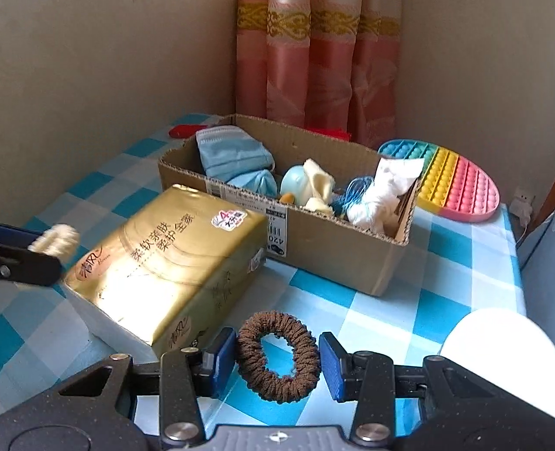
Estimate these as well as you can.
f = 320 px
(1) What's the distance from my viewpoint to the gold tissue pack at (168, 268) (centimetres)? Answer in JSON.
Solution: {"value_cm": 19.6}
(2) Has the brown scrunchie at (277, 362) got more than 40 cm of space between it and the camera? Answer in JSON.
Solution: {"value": false}
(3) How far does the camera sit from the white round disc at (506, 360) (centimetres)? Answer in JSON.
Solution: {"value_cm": 14.1}
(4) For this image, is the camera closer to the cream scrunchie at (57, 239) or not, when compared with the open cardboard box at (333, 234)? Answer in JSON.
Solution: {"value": true}
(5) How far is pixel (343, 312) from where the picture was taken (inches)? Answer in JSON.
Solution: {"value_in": 9.9}
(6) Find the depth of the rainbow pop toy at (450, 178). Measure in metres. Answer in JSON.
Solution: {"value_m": 0.424}
